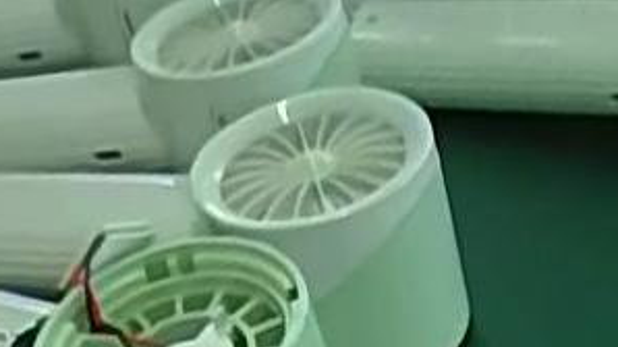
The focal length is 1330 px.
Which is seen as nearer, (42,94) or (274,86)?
(274,86)

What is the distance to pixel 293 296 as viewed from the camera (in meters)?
0.295

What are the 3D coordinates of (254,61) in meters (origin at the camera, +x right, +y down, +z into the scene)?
(-0.015, -0.031, 0.367)

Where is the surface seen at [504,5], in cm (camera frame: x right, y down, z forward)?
(6.7, -5.7, 45.2)

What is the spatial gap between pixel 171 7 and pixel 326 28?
0.058 metres

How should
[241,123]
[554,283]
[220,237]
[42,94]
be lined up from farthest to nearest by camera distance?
[42,94]
[554,283]
[241,123]
[220,237]

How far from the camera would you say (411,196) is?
0.317 meters

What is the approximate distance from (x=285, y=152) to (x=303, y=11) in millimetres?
64

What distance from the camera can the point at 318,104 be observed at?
359 millimetres

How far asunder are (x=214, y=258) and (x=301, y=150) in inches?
1.74

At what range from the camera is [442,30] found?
0.449 metres

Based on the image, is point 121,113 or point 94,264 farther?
point 121,113

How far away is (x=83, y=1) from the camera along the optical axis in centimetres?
43.8

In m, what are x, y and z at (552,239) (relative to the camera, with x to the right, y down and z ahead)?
(0.074, 0.020, 0.401)

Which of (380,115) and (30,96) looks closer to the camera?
(380,115)

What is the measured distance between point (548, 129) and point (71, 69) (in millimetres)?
155

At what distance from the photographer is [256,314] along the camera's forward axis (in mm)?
306

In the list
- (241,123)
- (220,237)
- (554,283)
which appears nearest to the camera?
(220,237)

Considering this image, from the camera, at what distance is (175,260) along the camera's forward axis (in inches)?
12.43

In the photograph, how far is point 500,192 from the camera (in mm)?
402

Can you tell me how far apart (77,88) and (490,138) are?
0.434 ft

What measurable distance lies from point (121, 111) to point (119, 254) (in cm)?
10.2

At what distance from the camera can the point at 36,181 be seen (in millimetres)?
402
